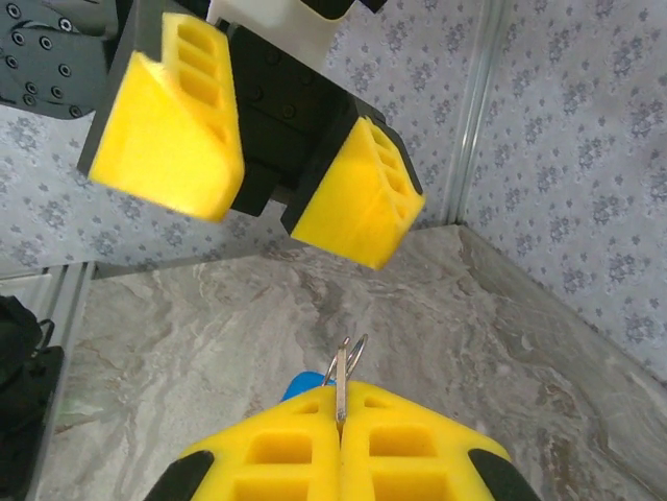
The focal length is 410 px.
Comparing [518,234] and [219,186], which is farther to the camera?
[518,234]

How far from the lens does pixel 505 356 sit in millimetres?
559

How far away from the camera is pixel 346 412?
0.075 meters

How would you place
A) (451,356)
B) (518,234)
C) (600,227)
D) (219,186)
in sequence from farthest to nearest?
(518,234) > (600,227) > (451,356) > (219,186)

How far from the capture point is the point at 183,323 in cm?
59.1

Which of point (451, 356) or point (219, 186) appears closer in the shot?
point (219, 186)

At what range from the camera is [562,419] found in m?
0.477

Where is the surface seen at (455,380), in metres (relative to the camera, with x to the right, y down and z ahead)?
(0.155, 0.166, 0.521)

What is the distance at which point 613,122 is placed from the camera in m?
0.562

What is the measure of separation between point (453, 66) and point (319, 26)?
678 mm

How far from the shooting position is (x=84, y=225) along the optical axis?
67.6cm

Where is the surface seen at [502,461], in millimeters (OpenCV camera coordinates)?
(25, 31, 59)

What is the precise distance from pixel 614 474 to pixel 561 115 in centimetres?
50.1

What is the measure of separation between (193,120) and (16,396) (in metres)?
0.478

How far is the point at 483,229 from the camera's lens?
0.857 m

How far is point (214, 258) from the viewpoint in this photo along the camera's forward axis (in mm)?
794

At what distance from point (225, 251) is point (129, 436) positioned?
0.408 meters

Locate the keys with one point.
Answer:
(344,365)
